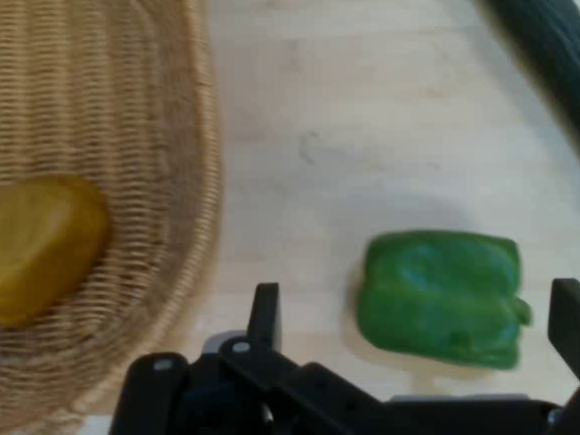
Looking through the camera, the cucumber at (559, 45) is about 351 mm away.
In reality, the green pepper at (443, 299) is 84 mm wide.
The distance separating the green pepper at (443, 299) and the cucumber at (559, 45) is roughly 167 mm.
